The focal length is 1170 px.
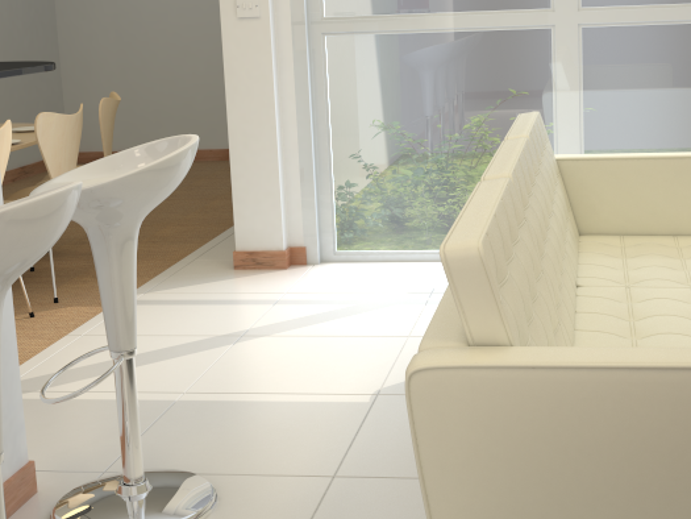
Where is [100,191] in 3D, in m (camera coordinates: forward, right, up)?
(2.90, -0.60, 0.17)

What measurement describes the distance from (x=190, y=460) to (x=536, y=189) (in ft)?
4.37

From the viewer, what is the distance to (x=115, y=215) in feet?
9.85

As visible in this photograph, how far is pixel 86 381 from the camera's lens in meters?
4.44

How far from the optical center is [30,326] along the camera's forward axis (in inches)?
208

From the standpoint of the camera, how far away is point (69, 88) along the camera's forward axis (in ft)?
34.7

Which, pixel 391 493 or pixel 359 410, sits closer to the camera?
pixel 391 493

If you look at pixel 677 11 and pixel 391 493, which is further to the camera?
pixel 677 11

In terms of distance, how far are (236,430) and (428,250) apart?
2417mm

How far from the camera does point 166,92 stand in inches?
410

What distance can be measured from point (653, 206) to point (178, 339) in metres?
2.01

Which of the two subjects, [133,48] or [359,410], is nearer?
[359,410]

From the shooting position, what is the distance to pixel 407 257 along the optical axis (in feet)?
19.9

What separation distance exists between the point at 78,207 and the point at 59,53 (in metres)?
8.00

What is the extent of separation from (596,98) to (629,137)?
257 mm

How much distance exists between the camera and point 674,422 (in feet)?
6.30

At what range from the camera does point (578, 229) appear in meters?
4.34

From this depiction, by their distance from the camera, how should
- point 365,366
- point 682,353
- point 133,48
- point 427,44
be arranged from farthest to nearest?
point 133,48
point 427,44
point 365,366
point 682,353

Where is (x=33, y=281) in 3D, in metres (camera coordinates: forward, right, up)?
(6.14, -1.60, -0.11)

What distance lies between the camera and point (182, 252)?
6.65 m

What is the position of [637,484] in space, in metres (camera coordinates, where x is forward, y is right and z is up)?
(1.96, 0.49, -0.38)

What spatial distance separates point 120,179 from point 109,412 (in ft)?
4.63

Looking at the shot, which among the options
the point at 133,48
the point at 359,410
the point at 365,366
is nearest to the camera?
the point at 359,410
